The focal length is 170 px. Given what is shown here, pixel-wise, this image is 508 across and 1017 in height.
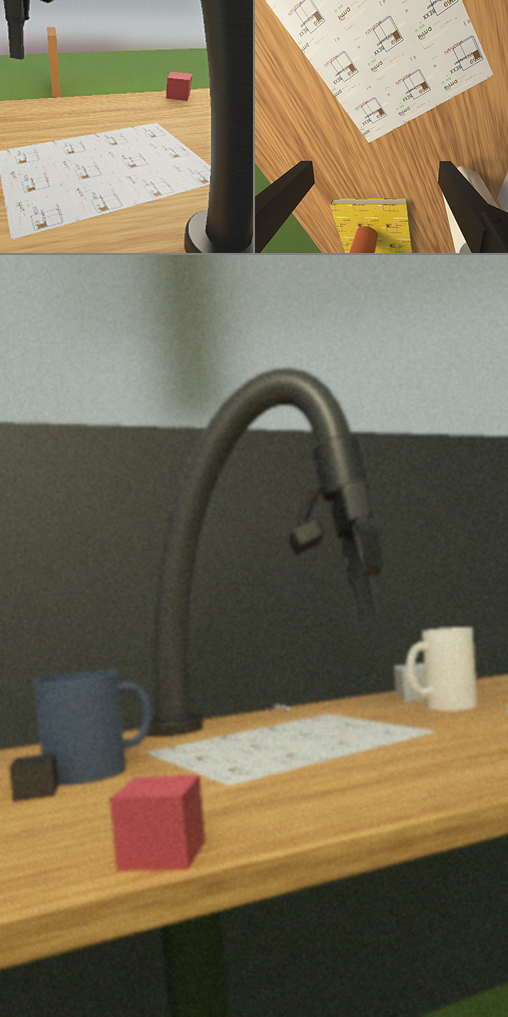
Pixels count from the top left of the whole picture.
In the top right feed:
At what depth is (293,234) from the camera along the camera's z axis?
1.795 m

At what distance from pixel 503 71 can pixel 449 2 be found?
0.364 ft

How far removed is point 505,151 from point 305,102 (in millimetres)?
328

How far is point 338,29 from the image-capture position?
227mm

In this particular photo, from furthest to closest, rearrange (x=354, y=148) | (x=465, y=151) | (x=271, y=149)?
1. (x=271, y=149)
2. (x=354, y=148)
3. (x=465, y=151)

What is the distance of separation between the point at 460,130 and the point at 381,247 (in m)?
0.299

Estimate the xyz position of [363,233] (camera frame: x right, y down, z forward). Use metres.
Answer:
(-0.033, 0.207, 0.323)

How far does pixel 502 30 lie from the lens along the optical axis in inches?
7.58

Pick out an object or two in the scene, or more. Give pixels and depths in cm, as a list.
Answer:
- book (374, 217): 32.5 cm

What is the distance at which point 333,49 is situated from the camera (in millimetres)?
238

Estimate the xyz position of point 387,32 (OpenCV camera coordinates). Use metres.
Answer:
(0.008, -0.123, 0.217)

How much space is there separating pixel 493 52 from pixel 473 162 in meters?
0.166

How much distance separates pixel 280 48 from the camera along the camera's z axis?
252mm

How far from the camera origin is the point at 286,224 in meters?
1.752

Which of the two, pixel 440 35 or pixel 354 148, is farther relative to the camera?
pixel 354 148

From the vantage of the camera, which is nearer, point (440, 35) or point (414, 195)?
point (440, 35)

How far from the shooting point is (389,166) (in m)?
0.294

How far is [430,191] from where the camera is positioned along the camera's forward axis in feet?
0.980
